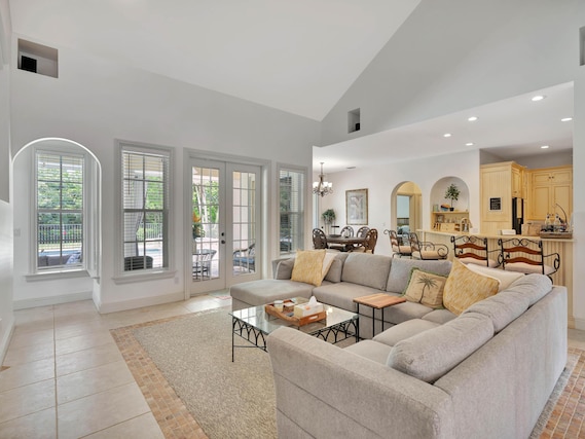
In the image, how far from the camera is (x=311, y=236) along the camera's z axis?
6.56 metres

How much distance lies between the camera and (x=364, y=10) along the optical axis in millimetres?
4676

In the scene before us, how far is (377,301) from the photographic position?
9.40 ft

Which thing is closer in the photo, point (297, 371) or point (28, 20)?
point (297, 371)

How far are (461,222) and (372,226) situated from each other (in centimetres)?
245

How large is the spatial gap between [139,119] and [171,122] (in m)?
0.44

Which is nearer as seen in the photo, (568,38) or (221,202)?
(568,38)

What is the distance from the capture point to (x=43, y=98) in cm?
395

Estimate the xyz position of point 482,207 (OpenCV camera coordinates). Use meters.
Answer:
(4.20, -0.27, 6.85)

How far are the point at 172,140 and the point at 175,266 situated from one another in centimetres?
192

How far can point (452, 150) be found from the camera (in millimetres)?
7010

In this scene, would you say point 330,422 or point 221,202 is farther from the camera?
point 221,202

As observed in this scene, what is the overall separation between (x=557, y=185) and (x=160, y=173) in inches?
328

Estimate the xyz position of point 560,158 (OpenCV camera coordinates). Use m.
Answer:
(6.24, -1.41, 7.13)

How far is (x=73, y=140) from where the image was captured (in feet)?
13.6

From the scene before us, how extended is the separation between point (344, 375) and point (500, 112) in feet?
15.5

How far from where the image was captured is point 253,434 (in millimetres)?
1946

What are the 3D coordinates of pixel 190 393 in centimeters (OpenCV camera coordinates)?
(-76, 130, 241)

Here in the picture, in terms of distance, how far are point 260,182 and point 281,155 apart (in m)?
0.65

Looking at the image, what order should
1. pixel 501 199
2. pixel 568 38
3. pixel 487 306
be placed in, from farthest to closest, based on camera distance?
pixel 501 199, pixel 568 38, pixel 487 306

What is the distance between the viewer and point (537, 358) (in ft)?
6.08

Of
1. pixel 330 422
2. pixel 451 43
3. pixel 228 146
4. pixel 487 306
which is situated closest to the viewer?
pixel 330 422

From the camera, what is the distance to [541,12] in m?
3.69
